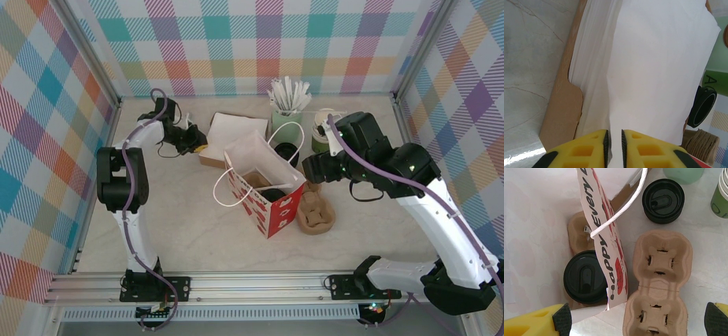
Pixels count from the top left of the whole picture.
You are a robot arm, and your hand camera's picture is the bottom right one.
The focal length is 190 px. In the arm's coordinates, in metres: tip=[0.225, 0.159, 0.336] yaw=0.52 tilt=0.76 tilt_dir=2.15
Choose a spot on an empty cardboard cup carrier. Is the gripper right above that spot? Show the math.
Empty cardboard cup carrier: pixel (660, 289)
Where the gripper would land: (645, 303)
Offset right in the image ≈ 0.028 m
Offset up in the image ≈ 0.023 m
Image right, in the arm's axes = (cos(yaw), sin(yaw)) = (cos(0.52), sin(0.52)) = (0.868, 0.497)
Image up, in the arm's axes = (-sin(yaw), cos(yaw)) = (-0.497, 0.868)
Move = offset right × image right + offset up × image up = 0.028 × (0.868, 0.497) + 0.023 × (-0.497, 0.868) = (0.013, 0.034) m
Target = tip + move = (0.225, 0.159) + (0.013, 0.034) = (0.238, 0.193) m
Distance to move = √(0.013² + 0.034²) = 0.036 m
Lined up (within 0.02 m)? 0.036 ≥ 0.02, so no
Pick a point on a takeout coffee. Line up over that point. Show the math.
Takeout coffee: pixel (585, 277)
Where the gripper would land: (645, 303)
Offset right in the image ≈ -0.097 m
Offset up in the image ≈ 0.042 m
Image right, in the arm's axes = (cos(yaw), sin(yaw)) = (cos(0.52), sin(0.52)) = (0.868, 0.497)
Image up, in the arm's axes = (-sin(yaw), cos(yaw)) = (-0.497, 0.868)
Move = offset right × image right + offset up × image up = -0.097 × (0.868, 0.497) + 0.042 × (-0.497, 0.868) = (-0.105, -0.012) m
Target = tip + move = (0.225, 0.159) + (-0.105, -0.012) = (0.120, 0.147) m
Distance to move = √((-0.105)² + (-0.012)²) = 0.106 m
Lined up to begin with (within 0.02 m)? 0.106 ≥ 0.02, so no
